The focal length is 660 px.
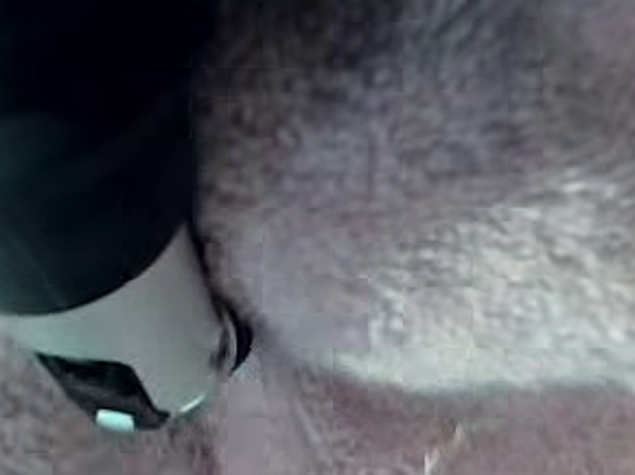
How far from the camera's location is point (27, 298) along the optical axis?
84 millimetres

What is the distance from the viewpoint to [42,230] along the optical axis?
0.08m

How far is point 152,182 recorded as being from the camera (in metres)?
0.09

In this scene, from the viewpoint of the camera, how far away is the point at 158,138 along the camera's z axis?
0.09m

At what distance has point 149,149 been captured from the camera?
0.284ft

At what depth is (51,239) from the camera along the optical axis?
3.06 inches
